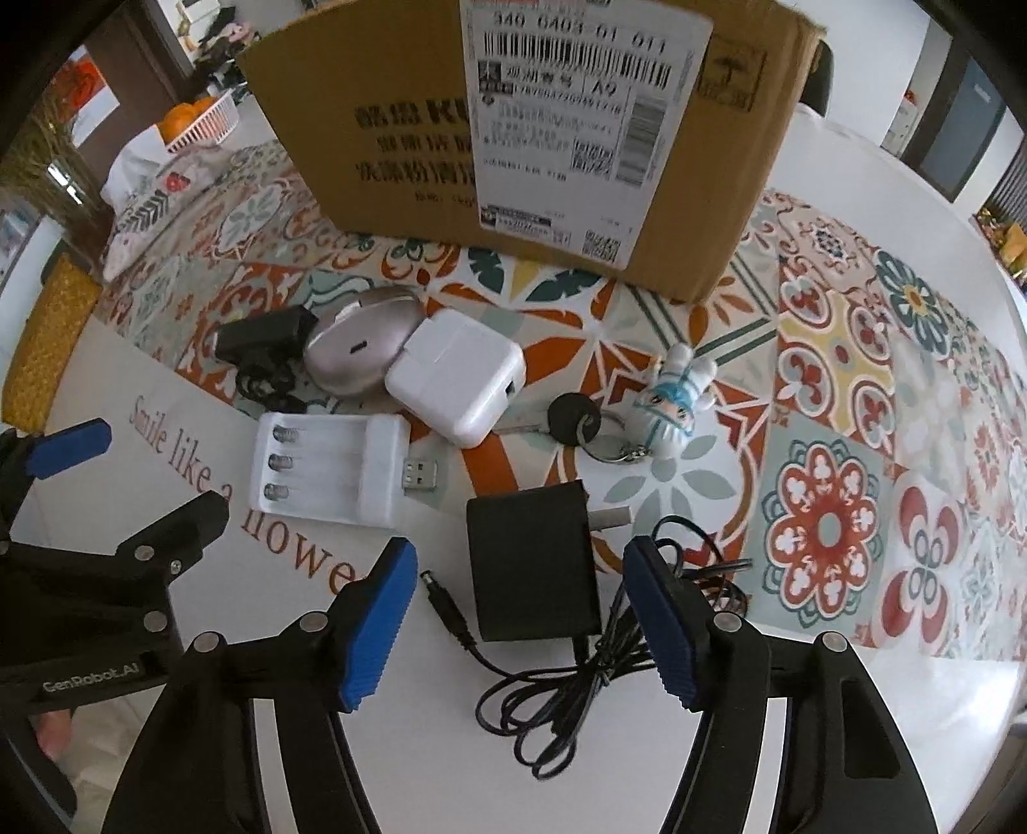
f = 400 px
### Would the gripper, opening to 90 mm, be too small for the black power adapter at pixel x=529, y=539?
no

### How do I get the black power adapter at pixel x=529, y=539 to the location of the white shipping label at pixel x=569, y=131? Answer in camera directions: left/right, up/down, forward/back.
right by 15 mm, up by 147 mm, back by 16 mm

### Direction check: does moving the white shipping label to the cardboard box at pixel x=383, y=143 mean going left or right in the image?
left

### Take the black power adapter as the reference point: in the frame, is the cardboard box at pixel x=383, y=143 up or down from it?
up

